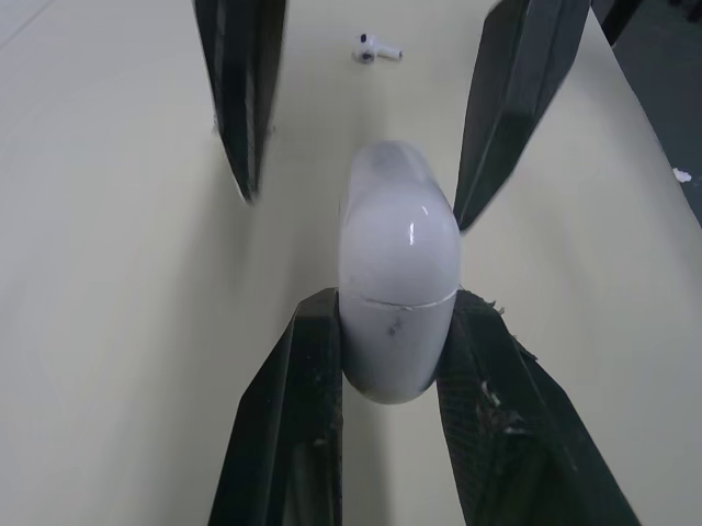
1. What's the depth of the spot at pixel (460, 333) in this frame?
2.8 inches
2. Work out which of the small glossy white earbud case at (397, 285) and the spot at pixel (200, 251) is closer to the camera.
the small glossy white earbud case at (397, 285)
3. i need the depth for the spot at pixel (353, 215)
2.7 inches
